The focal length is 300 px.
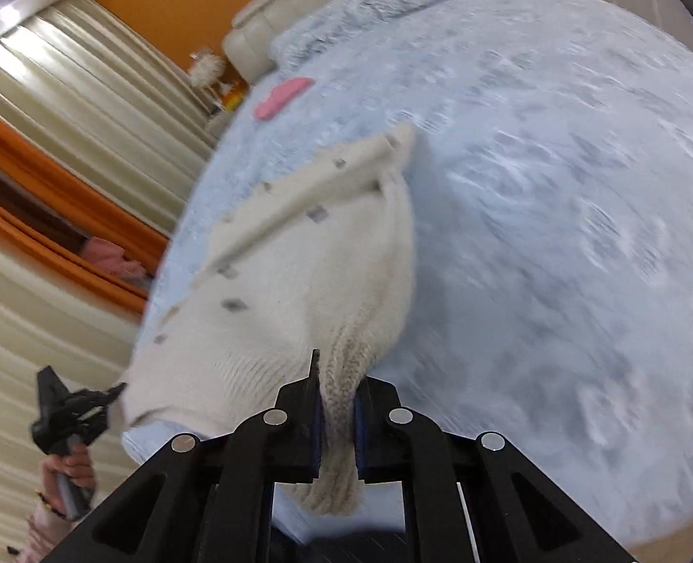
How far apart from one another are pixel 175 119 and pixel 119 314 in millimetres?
1392

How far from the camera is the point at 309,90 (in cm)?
89.1

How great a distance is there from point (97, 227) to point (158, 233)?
14.23 inches

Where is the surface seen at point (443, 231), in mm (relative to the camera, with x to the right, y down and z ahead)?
(113, -58, 335)

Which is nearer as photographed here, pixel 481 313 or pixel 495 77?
pixel 481 313

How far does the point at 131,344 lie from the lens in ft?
3.750

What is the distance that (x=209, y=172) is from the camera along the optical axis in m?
1.018

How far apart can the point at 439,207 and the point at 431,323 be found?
150mm

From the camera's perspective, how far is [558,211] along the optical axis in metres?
0.261

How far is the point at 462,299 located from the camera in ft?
0.939

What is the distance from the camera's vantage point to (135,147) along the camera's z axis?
132.8 cm

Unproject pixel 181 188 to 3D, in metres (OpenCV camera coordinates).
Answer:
(-1.019, -0.588, 1.602)

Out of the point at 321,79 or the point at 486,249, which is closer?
the point at 486,249

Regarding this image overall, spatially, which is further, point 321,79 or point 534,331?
point 321,79

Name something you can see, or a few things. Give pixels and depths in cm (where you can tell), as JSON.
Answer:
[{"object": "cardigan", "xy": [287, 270]}, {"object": "cream headboard", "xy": [264, 25]}, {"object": "bed", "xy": [552, 202], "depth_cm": 26.9}]

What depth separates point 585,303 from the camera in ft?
0.692

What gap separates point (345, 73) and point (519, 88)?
2.040ft

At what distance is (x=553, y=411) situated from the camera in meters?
0.189
